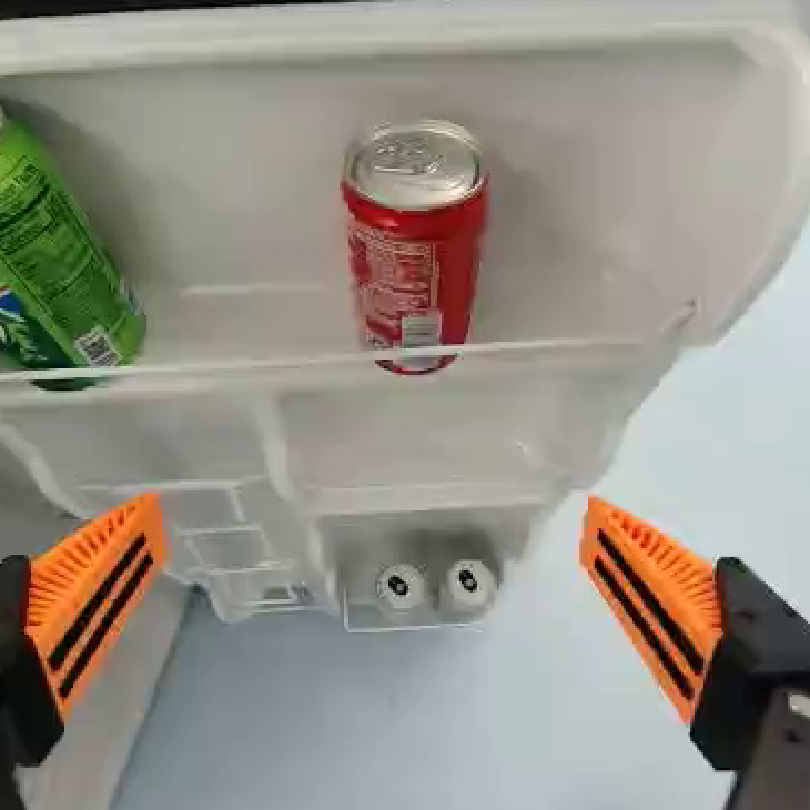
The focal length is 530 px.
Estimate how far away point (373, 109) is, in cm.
20.9
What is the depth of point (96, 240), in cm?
22.9
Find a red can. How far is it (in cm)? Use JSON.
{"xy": [413, 180], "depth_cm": 19.1}
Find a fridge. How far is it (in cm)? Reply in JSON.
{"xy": [646, 25], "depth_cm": 17.9}
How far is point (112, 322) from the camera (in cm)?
24.5
